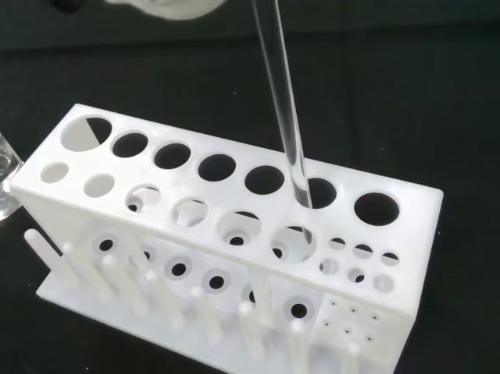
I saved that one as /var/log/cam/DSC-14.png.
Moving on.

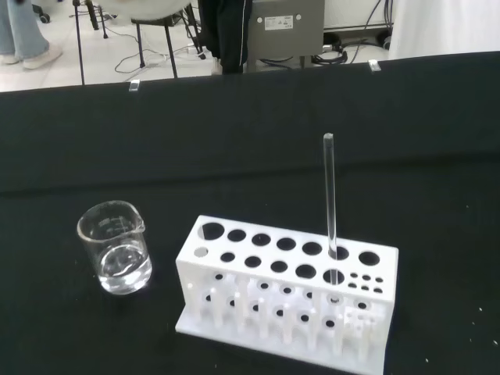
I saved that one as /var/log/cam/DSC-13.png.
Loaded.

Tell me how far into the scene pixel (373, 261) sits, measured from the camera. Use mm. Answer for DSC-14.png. 219 mm.
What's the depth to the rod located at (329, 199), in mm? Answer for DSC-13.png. 443 mm.
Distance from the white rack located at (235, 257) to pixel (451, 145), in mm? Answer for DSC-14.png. 225 mm.
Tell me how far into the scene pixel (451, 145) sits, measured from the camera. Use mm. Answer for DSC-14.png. 369 mm.
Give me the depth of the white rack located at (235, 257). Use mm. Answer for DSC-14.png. 227 mm.
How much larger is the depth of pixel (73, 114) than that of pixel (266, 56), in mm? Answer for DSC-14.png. 136 mm.
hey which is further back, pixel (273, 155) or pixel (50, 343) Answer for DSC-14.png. Pixel (50, 343).
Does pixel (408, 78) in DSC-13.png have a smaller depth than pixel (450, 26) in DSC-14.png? No.
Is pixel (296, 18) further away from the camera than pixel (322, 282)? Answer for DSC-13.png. Yes.
